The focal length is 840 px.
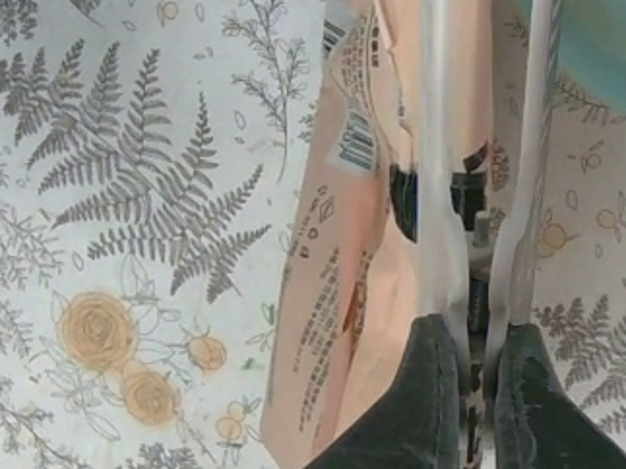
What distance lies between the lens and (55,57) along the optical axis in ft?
1.39

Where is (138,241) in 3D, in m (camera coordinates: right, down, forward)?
(-0.080, 0.003, 0.425)

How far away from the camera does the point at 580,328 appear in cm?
36.3

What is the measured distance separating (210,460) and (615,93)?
0.905 feet

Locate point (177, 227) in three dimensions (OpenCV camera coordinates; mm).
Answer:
(-61, -3, 418)

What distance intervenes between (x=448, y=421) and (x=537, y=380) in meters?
0.02

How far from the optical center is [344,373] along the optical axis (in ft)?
1.03

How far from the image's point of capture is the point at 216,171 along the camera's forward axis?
407 mm

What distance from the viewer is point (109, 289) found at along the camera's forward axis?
1.425 ft

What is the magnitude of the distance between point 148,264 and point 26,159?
0.08 m

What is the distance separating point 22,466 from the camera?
466 millimetres

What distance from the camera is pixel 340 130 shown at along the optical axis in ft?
1.13

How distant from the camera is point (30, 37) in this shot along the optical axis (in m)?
0.43

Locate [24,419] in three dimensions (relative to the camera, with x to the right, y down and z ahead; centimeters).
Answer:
(-14.1, 9.3, 46.1)

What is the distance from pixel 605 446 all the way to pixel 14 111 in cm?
40.1

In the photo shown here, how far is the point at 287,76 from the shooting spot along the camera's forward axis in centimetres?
38.9
